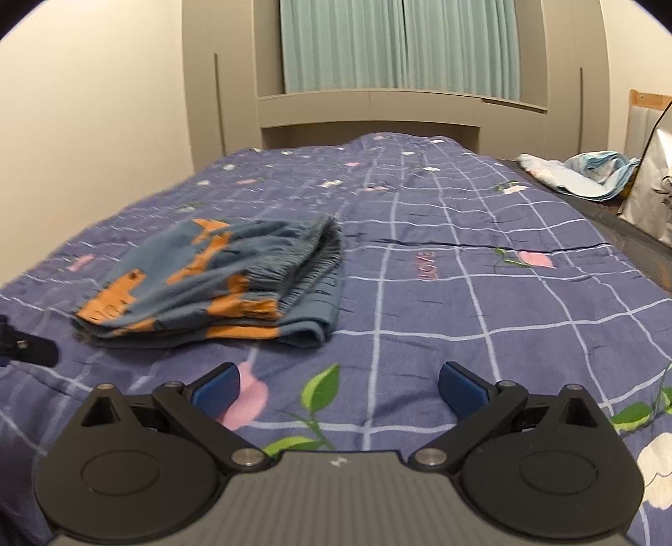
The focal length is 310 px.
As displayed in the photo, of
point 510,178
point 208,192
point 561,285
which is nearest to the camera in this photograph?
point 561,285

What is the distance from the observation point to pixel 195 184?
0.76 meters

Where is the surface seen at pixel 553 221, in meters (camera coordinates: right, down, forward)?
(0.283, -0.093, 0.335)

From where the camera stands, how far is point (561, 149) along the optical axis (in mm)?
1523

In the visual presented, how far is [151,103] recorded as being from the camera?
4.583 ft

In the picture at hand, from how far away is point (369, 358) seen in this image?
162mm

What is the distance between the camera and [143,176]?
1490 mm

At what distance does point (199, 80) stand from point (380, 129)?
1299 millimetres

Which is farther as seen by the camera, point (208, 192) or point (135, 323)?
point (208, 192)

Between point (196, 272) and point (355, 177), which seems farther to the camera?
point (355, 177)

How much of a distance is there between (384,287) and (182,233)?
8.51 inches

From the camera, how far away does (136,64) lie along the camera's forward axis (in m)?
1.16

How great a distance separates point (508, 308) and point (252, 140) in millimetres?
2040

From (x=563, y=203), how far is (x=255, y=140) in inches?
75.23

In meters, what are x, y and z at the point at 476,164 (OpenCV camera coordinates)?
(0.327, -0.304, 0.650)

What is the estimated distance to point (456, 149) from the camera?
3.059 feet

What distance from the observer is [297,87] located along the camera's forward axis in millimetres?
2006

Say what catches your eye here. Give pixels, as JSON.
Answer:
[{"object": "white bag", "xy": [651, 193]}]
